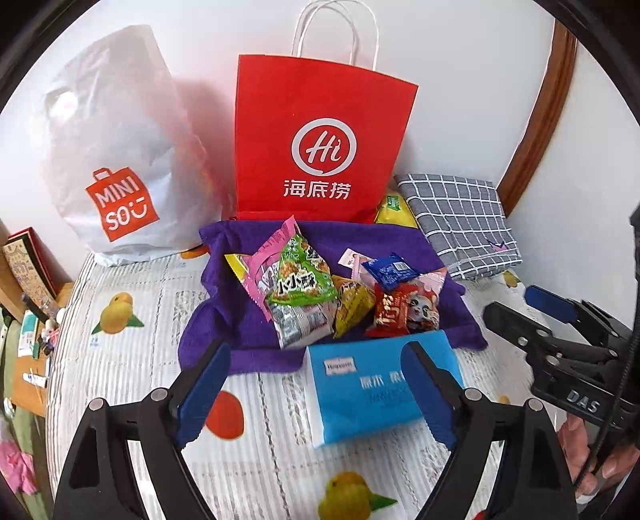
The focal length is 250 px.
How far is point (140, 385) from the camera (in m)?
0.20
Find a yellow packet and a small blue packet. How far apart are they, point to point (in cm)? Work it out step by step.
Yellow packet: pixel (350, 304), depth ~ 26.5 cm
Small blue packet: pixel (390, 270), depth ~ 28.8 cm
Difference across the image ~ 6.5 cm
Depth difference = 28.8 - 26.5 = 2.3 cm
Straight-line distance = sqrt(difference across the image**2 + depth difference**2) = sqrt(6.5**2 + 2.3**2) = 6.9 cm
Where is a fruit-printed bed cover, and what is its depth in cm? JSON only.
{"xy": [132, 360], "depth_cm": 21.3}
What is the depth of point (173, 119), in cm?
19.9
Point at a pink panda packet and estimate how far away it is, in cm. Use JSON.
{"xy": [424, 304], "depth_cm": 28.2}
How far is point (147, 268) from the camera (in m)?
0.30
